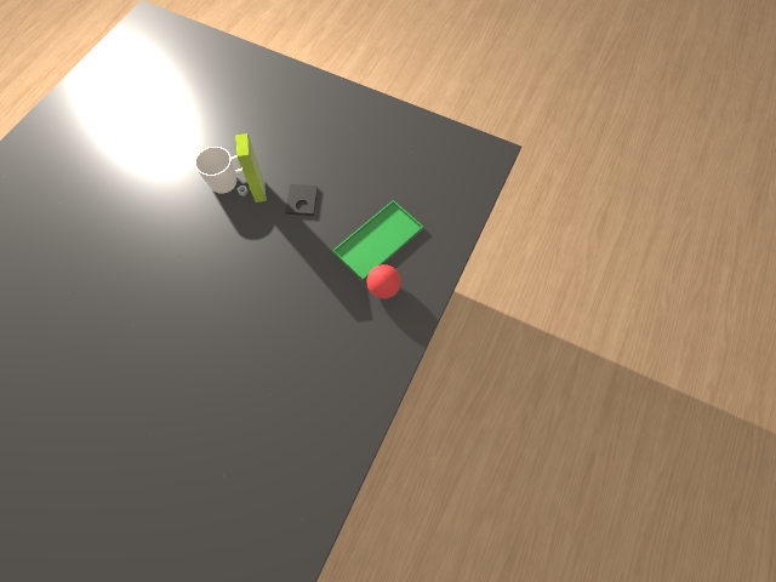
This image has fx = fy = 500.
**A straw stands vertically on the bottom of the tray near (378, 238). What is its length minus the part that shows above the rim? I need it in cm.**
0.9

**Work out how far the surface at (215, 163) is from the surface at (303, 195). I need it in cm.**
20.7

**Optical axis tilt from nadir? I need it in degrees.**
23

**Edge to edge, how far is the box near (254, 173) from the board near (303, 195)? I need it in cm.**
4.7

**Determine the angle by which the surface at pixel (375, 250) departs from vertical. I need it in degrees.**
90

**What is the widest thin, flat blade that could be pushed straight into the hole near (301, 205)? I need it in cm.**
2.7

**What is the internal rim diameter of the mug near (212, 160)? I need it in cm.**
7.0

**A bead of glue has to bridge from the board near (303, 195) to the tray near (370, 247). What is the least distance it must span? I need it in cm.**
9.5

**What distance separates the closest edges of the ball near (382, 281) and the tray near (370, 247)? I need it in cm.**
1.3

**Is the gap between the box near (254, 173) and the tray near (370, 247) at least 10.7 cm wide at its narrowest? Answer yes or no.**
yes

